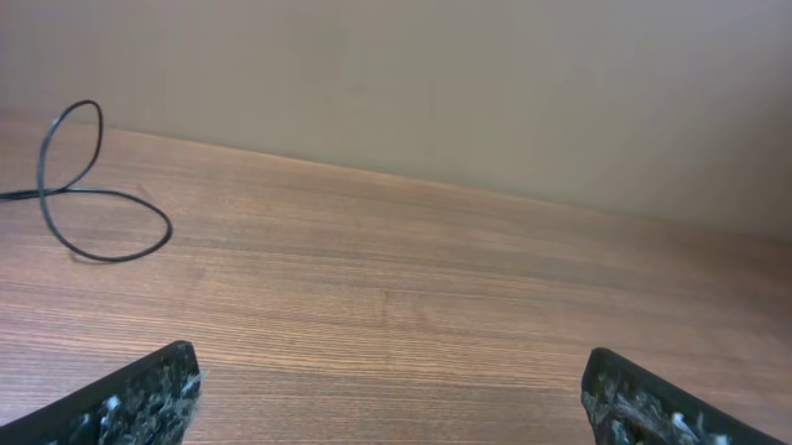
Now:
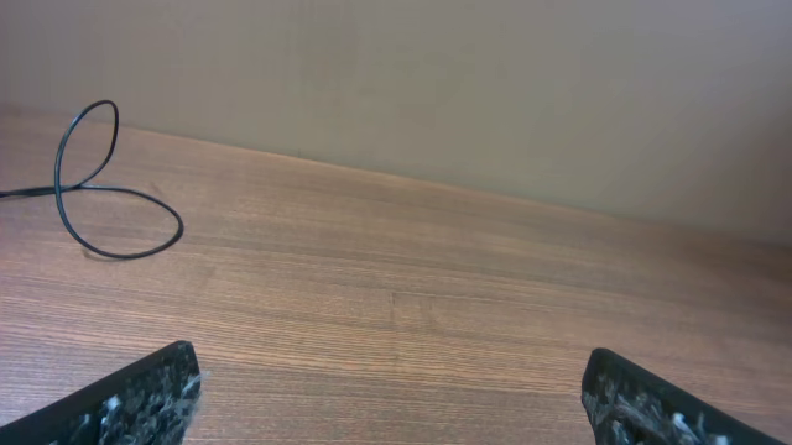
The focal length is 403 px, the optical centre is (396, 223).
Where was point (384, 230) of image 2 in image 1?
[375, 229]
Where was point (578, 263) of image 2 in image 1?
[569, 259]
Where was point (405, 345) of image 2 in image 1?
[397, 343]
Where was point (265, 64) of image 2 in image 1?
[253, 64]
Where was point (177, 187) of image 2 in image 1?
[166, 188]
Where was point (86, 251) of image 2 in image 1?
[73, 255]
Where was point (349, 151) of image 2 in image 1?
[340, 150]
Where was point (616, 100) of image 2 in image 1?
[605, 96]
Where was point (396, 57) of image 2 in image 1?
[385, 55]
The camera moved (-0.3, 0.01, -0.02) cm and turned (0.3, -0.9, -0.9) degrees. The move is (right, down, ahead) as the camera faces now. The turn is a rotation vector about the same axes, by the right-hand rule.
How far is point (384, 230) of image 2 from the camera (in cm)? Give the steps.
Same point in image 1: (375, 229)
Lens distortion: small
With the camera's turn undone = (375, 229) rotated by (-0.3, 0.9, 0.9) degrees = (381, 231)
Shift in x = 381 - 384 = -3 px, too small to triangulate
Depth by eye ≈ 48.2 cm
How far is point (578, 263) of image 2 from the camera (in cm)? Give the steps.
Same point in image 1: (569, 259)
Lens distortion: small
With the camera's turn undone = (569, 259) rotated by (-0.3, 0.9, 0.9) degrees = (576, 264)
Shift in x = 576 - 578 = -2 px, too small to triangulate
Depth by eye ≈ 52.4 cm
